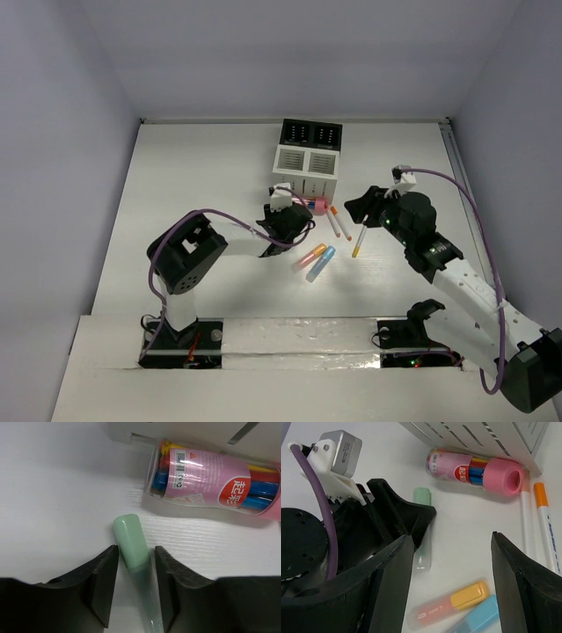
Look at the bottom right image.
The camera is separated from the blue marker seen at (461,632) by 31 cm.
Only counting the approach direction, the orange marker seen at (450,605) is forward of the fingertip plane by 4 cm.
